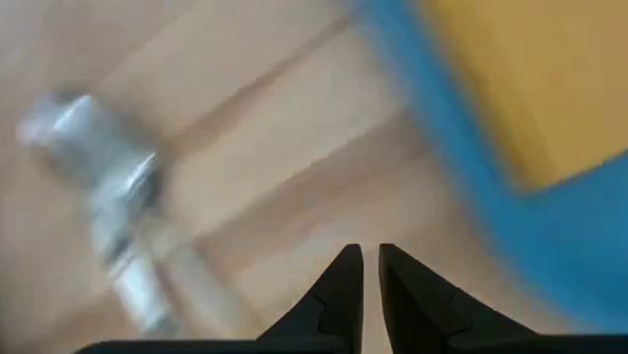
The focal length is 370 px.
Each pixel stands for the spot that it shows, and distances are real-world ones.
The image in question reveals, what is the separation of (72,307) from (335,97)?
176 mm

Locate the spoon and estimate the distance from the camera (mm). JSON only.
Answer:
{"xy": [102, 199], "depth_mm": 187}

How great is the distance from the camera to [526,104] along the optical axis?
127 mm

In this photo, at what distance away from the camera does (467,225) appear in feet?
0.468

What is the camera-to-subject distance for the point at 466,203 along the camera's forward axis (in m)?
0.141

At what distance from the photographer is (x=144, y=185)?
0.180 metres

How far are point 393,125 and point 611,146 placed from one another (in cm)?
7.6

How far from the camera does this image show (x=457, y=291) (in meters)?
0.071

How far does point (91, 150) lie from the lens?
0.609ft

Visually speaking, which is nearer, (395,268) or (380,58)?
(395,268)

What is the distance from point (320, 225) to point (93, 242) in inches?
4.75

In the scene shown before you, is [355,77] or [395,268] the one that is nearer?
[395,268]

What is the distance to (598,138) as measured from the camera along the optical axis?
123 millimetres

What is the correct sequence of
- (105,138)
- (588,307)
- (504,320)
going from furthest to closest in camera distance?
(105,138) → (588,307) → (504,320)

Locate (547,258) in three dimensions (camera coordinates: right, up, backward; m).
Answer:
(0.088, -0.031, -0.132)

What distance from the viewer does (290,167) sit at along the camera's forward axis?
159mm

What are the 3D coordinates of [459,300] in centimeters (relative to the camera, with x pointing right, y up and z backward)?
(2.7, -2.3, -6.7)

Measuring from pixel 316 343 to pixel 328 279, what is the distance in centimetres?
4.5
